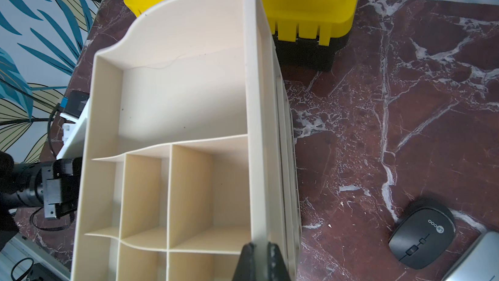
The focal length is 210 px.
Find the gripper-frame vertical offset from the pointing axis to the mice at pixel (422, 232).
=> The gripper should go 155 mm down.
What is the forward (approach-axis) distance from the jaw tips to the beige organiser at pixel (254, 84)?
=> 37 mm or so.
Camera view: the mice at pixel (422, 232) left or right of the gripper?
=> From what I can see, right.
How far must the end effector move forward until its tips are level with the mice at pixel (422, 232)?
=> Around 144 mm forward.
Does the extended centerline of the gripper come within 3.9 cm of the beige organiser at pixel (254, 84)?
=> no
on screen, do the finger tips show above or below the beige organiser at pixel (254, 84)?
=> The finger tips appear below the beige organiser at pixel (254, 84) in the picture.
